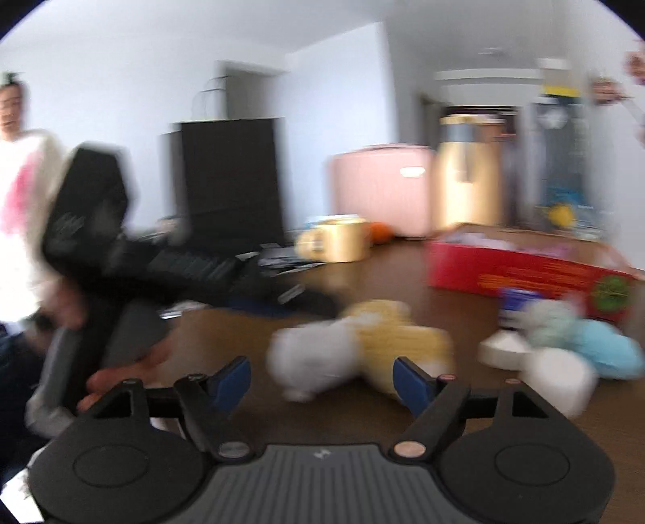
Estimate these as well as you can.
The depth of point (550, 302) is 9 inches.
The depth of point (340, 285) is 19 inches.
The depth of point (212, 61) is 91 inches.
The depth of point (186, 333) is 14 inches.
